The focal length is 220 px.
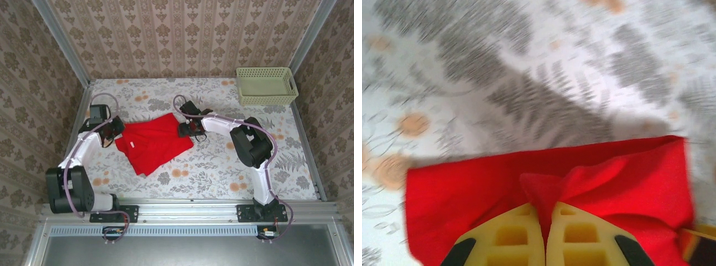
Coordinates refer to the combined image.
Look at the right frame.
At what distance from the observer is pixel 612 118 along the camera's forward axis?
26.5 centimetres

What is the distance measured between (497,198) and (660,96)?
0.26 meters

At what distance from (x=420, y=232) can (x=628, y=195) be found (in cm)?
19.0

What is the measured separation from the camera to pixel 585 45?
0.25m

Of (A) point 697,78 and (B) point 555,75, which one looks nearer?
(B) point 555,75

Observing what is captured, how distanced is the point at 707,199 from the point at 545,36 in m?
0.35

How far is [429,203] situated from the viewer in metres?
0.17

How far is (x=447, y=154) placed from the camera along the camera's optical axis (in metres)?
0.18

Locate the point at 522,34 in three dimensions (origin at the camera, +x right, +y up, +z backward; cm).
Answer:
(-1.9, 10.1, -22.0)

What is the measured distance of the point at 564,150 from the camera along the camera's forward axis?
0.23m

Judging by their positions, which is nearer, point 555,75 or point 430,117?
point 430,117

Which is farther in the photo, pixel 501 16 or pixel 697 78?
pixel 697 78

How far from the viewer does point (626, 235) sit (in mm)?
64

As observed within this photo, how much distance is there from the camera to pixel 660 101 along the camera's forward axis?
1.008 ft

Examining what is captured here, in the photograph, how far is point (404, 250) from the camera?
0.17 m

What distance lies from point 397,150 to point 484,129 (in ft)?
0.23

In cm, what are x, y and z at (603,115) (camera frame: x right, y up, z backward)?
(7.5, 2.1, -25.9)

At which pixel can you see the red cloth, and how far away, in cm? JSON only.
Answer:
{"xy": [628, 178], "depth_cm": 22.2}
